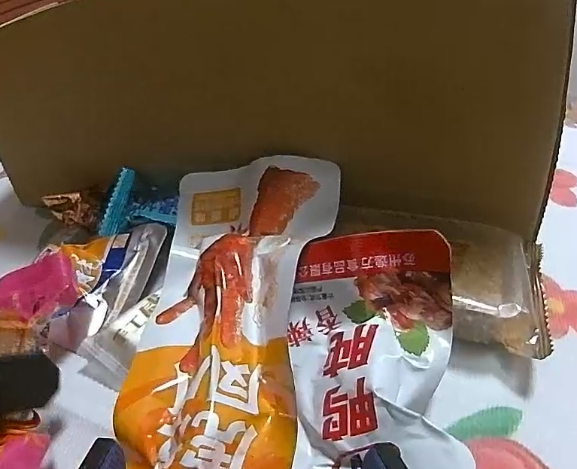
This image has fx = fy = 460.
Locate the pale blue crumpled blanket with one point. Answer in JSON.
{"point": null}

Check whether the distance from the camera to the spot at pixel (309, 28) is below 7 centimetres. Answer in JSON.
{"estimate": false}

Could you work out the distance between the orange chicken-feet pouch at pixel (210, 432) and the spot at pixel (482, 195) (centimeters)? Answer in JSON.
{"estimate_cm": 13.8}

